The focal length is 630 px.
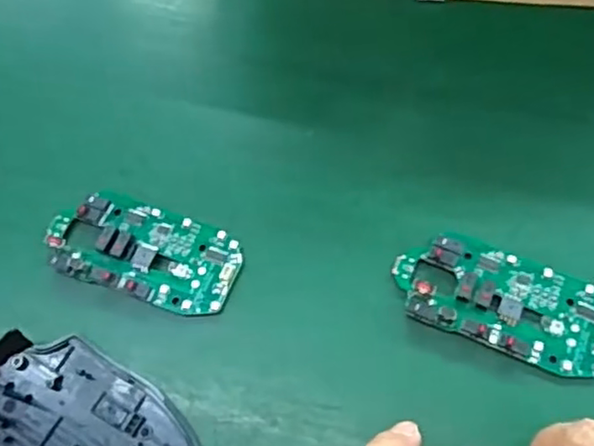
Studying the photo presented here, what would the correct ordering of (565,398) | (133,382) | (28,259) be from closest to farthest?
(565,398) → (133,382) → (28,259)

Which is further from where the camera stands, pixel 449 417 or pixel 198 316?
pixel 198 316

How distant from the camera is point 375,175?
0.323m

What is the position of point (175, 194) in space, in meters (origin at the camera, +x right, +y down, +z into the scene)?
(-0.062, -0.015, 0.325)

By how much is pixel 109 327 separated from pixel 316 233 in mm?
107

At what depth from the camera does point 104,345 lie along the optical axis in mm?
301

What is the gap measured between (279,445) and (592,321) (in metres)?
0.147

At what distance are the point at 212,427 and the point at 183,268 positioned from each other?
7.5 centimetres

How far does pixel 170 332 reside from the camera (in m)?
0.299

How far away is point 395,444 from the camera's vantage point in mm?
243

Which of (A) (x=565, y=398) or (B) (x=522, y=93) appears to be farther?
(B) (x=522, y=93)

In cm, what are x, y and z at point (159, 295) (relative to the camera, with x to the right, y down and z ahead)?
(-6.5, 3.4, 30.5)

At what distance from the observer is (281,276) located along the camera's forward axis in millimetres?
303

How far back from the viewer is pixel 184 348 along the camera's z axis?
29.7cm

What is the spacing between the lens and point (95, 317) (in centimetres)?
30.7

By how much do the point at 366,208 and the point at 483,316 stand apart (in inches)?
3.06

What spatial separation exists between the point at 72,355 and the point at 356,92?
0.635 feet

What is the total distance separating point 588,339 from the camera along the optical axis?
0.882 ft

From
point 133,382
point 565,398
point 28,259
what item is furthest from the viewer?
point 28,259

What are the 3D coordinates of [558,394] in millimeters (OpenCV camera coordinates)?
(111, 72, 263)

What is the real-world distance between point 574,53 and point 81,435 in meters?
0.309

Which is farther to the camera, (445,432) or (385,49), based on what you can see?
(385,49)

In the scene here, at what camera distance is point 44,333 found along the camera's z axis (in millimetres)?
308
